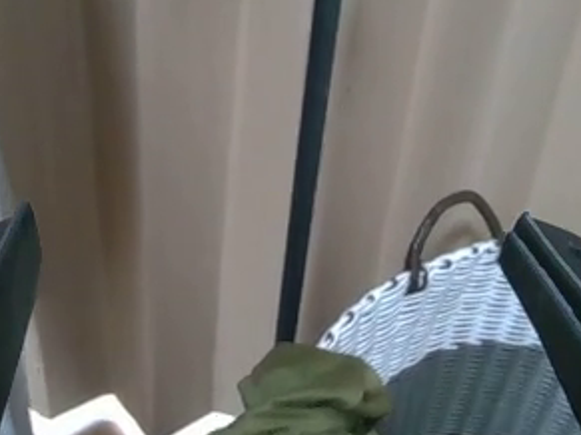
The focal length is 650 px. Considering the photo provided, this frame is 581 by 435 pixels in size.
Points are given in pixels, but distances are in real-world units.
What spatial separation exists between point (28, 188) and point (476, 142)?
528 millimetres

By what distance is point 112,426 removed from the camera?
38.64 inches

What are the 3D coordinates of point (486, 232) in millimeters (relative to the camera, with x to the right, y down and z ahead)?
(221, 18, 761)

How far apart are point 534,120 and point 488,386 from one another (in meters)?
0.303

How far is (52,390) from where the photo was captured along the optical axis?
0.956 metres

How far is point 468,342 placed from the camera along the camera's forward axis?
2.408ft

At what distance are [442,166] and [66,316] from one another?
553 mm

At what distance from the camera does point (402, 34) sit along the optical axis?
65.1 cm

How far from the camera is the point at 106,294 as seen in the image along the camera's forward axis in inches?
34.94

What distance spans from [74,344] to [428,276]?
55.4cm

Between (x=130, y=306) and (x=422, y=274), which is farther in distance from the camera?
(x=130, y=306)

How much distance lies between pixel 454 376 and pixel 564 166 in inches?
10.34

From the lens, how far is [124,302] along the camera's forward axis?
2.918ft

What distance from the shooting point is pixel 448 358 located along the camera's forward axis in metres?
0.740

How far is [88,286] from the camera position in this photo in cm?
87.9

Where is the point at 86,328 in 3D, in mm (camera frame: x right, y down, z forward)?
(-297, 161, 916)

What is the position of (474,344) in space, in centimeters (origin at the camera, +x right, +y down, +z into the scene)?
(20.4, 14.2, 73.6)

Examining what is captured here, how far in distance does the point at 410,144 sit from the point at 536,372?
0.992 feet

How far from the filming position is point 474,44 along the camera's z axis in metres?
0.669
